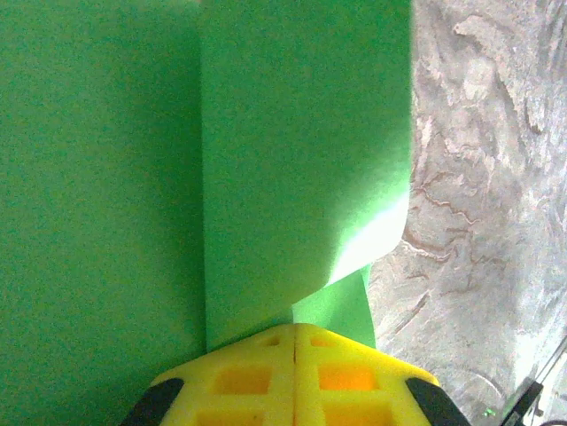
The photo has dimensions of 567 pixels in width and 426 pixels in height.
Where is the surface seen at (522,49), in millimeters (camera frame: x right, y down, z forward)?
(99, -69, 146)

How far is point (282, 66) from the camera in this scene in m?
0.066

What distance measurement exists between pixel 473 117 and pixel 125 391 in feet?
0.462

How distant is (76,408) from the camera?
0.061 metres

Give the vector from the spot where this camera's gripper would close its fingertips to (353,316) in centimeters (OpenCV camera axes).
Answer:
(1.9, -0.3, 1.4)

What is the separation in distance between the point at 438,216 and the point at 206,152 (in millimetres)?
103

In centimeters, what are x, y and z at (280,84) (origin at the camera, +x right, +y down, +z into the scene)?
(-0.1, -2.5, 6.6)

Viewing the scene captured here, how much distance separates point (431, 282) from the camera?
14.5 cm

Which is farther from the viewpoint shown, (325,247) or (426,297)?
(426,297)

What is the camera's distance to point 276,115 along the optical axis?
0.068 m

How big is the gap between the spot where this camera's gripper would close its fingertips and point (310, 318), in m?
0.008

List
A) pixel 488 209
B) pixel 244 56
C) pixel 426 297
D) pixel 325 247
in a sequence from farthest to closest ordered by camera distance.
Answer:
1. pixel 488 209
2. pixel 426 297
3. pixel 325 247
4. pixel 244 56

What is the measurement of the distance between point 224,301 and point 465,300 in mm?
151

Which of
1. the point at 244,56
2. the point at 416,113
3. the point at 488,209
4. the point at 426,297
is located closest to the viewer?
the point at 244,56

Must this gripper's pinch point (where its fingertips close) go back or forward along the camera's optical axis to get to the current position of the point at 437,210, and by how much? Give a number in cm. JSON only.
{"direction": "forward", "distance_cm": 3.9}

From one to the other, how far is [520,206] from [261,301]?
0.612ft

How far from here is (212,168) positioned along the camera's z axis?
0.063m

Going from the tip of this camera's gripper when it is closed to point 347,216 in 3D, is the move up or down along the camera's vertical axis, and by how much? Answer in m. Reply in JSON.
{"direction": "up", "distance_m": 0.034}

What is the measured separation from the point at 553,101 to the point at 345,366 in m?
0.202

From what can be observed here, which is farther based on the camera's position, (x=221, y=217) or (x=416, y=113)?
(x=416, y=113)

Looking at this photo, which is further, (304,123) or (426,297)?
(426,297)

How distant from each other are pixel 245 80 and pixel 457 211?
0.378 ft

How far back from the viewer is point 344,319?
0.105 meters

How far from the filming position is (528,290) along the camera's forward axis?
265 millimetres

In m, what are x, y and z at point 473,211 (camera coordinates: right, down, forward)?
(0.083, -0.001, 0.155)

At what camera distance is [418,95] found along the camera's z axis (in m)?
0.104

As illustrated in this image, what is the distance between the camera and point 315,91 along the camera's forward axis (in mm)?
71
